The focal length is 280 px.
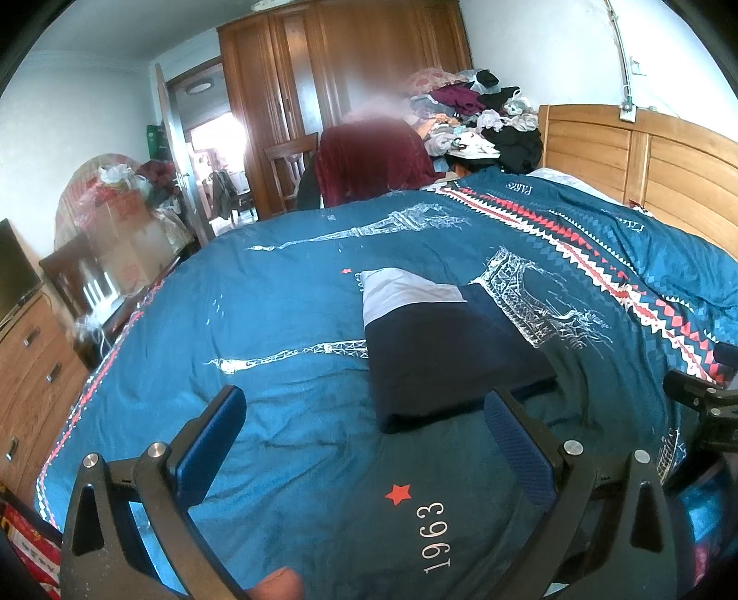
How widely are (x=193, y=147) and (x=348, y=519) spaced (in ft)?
17.63

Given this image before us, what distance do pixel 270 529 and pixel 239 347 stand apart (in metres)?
0.37

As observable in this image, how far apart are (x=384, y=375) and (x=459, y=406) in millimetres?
121

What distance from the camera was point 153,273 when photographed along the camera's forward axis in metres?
1.36

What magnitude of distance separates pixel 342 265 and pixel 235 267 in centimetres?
36.6

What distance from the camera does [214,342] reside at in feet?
1.78

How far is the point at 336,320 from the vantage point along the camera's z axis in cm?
58.0

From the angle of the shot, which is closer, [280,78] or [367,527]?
[367,527]

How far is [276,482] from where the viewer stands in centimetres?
29.6

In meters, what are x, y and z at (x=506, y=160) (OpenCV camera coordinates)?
(0.783, -0.819, 1.253)

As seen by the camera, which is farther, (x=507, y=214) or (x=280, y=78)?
(x=280, y=78)

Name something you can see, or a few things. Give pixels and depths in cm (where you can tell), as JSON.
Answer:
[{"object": "pale grey panel", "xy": [400, 291], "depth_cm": 57.1}, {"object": "red-and-white zigzag band", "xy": [569, 252]}, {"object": "wooden headboard", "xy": [654, 157]}]

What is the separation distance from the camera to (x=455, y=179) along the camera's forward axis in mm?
1461

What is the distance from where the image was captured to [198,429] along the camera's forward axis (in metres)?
0.08

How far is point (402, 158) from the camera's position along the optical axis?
4.733 feet

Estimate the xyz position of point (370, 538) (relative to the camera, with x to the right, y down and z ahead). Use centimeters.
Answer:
(0.6, 25.1, 23.1)

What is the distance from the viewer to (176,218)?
1.77 m

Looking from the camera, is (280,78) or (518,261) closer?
(518,261)
